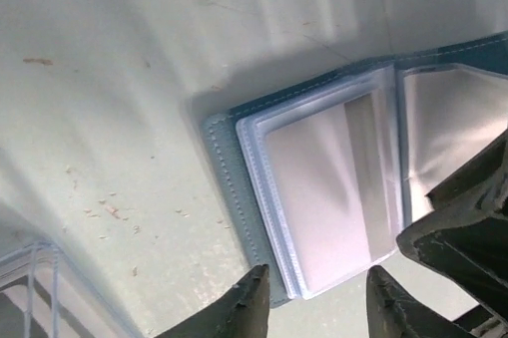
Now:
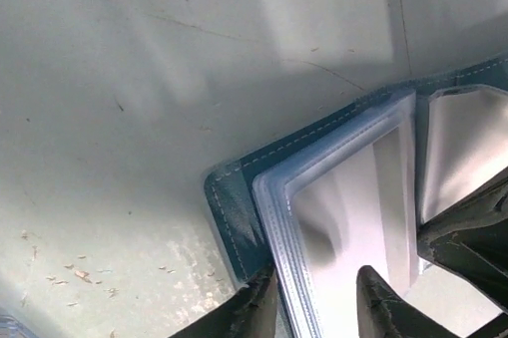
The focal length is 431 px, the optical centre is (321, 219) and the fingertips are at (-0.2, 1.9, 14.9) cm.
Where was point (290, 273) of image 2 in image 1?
[272, 217]
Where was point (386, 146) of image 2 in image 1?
[361, 109]
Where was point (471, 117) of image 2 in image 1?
[450, 94]
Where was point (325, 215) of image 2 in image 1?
[300, 166]
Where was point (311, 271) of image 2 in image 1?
[289, 217]
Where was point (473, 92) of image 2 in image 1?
[450, 70]
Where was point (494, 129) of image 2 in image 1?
[476, 105]
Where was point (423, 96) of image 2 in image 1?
[401, 70]
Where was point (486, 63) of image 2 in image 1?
[467, 44]
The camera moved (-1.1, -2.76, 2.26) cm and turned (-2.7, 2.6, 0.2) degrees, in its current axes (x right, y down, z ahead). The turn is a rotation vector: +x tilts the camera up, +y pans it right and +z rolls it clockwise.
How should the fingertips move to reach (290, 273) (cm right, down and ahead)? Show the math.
Match in image 1: (272, 217)
Lens distortion: small
Corrected for the turn = (272, 217) rotated by (2.7, -2.6, -0.2) degrees = (252, 197)
Parallax in y = 197 - 273 = -76 px
Pixels from centre = 197 - 219 = -22 px
Depth = (focal length * move down - pixels from centre * move ahead) / parallax = (431 * (-2.76) - (-22) * 2.26) / (-76) = (-1189.56 - (-49.72)) / (-76) = -1139.84 / (-76) = 15.0 cm
Right of the camera = (x - centre x) * depth / focal length = (290 - 321) * 15.0 / 431 = -1.1 cm
Down from the camera = (y - centre y) * depth / focal length = (273 - 219) * 15.0 / 431 = 1.9 cm
Offset = (right, down, depth) - fingertips = (-1.1, 1.9, 15.0) - (-0.2, 1.9, 14.9) = (-0.9, 0.0, 0.1) cm
Would the fingertips close on that exact spot? yes
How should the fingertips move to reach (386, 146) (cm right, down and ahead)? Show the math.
Match in image 1: (361, 109)
Lens distortion: small
Corrected for the turn = (361, 109) rotated by (2.7, -2.6, -0.2) degrees = (341, 87)
Parallax in y = 87 - 146 = -59 px
Pixels from centre = 87 - 219 = -132 px
Depth = (focal length * move down - pixels from centre * move ahead) / parallax = (431 * (-2.76) - (-132) * 2.26) / (-59) = (-1189.56 - (-298.32)) / (-59) = -891.24 / (-59) = 15.1 cm
Right of the camera = (x - centre x) * depth / focal length = (386 - 321) * 15.1 / 431 = 2.3 cm
Down from the camera = (y - centre y) * depth / focal length = (146 - 219) * 15.1 / 431 = -2.6 cm
Offset = (right, down, depth) - fingertips = (2.3, -2.6, 15.1) - (-0.2, 1.9, 14.9) = (2.5, -4.5, 0.2) cm
Would the fingertips close on that exact spot? no
